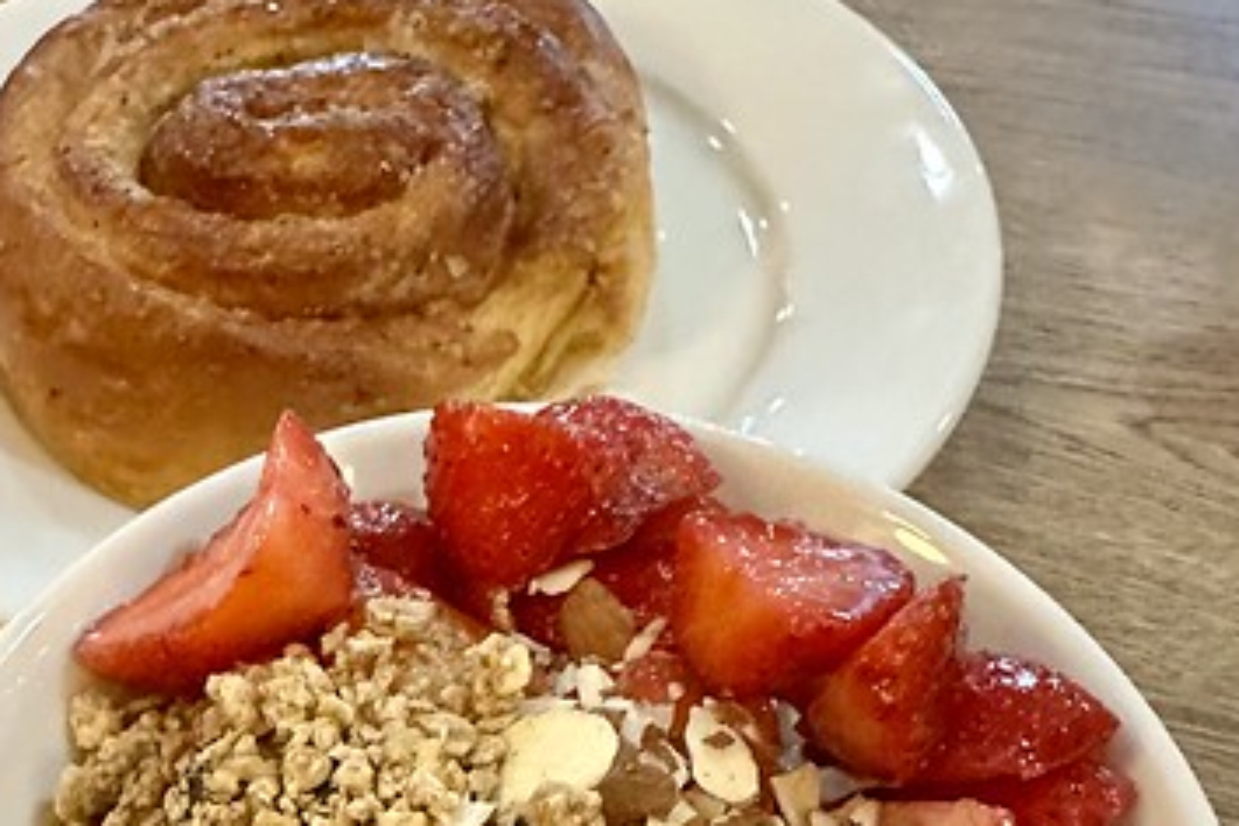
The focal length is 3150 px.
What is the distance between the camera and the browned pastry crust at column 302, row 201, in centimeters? 53.4 cm
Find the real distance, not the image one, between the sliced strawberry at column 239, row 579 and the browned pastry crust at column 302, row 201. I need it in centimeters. 15.1 cm
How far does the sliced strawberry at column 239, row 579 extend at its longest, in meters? 0.038 m
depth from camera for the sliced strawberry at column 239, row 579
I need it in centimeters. 39.9 cm
